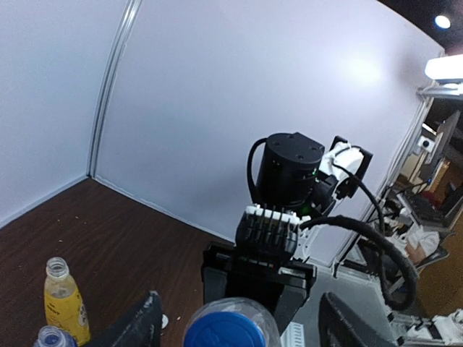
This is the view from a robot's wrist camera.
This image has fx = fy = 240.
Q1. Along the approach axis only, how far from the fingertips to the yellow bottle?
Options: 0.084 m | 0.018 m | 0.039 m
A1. 0.084 m

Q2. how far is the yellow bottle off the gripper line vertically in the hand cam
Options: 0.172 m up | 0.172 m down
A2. 0.172 m down

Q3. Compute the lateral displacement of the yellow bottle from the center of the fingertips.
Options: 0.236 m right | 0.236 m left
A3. 0.236 m left

